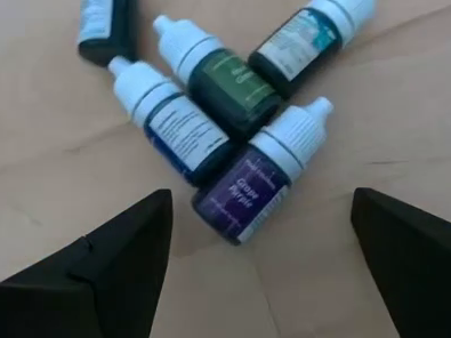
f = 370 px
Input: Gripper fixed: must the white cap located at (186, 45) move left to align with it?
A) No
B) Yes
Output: A
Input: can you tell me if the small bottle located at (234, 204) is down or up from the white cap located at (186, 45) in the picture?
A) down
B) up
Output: A
